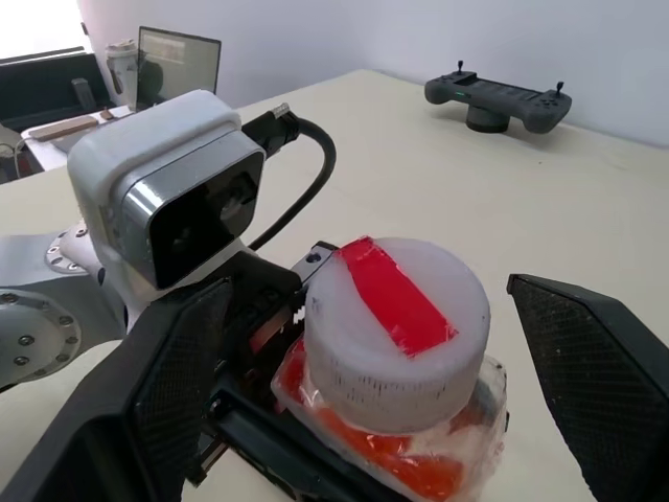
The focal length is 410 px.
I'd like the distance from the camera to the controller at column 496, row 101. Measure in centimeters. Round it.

roughly 60 centimeters

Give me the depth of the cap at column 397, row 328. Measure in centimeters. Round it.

roughly 9 centimeters

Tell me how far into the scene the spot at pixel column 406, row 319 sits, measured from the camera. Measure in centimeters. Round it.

roughly 10 centimeters

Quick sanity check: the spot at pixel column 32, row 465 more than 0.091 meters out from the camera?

no

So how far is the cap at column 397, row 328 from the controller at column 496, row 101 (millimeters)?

roughly 605 millimeters

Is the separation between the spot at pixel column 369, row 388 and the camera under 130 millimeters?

yes

